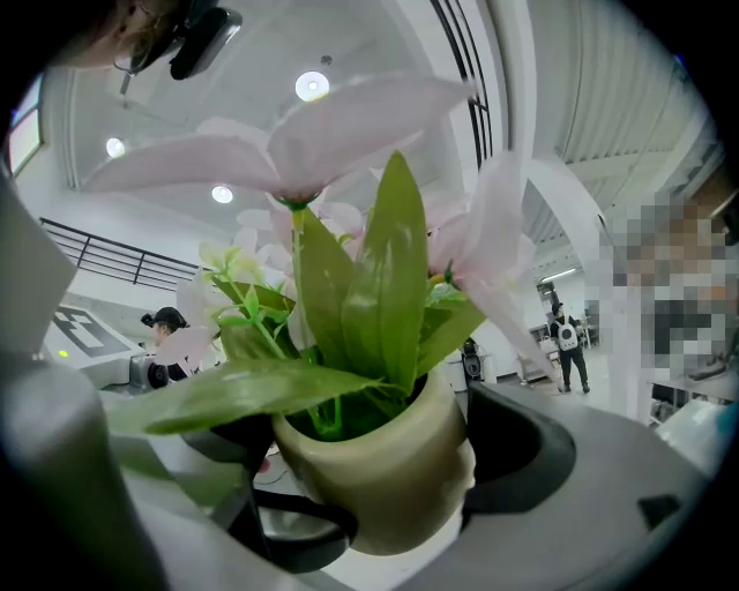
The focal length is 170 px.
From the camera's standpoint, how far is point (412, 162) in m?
4.149

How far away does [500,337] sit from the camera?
142.27 inches

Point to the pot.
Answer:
(387, 468)

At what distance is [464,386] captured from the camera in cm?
331.0
